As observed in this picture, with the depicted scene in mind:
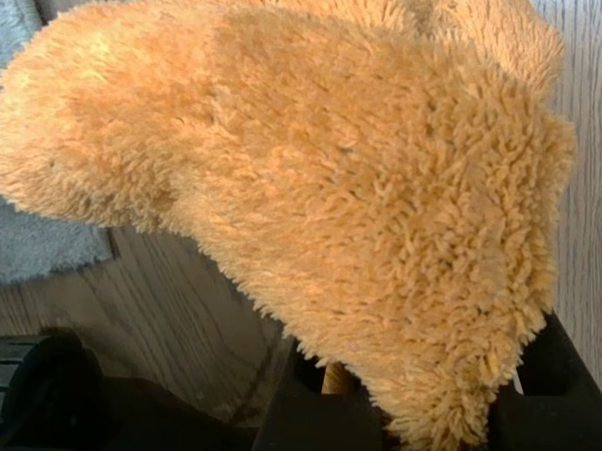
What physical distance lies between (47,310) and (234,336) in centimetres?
17.7

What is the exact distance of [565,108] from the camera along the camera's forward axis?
41.7 cm

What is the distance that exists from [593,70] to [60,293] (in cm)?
50.0

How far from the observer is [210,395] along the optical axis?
0.566 metres

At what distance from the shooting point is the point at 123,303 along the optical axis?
21.20 inches

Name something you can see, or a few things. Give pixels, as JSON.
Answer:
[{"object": "cloth", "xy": [335, 168]}]

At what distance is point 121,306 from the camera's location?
541 millimetres

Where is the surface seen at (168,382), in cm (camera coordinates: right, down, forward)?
(-13.0, 15.4, 56.8)

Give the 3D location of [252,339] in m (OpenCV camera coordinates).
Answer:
(-0.046, 0.107, 0.535)

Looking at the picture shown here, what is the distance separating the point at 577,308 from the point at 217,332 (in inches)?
13.16

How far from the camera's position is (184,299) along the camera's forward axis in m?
0.528

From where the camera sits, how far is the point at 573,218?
45.0 cm

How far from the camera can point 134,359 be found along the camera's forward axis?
0.563m

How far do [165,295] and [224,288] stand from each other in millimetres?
55

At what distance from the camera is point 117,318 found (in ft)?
1.793
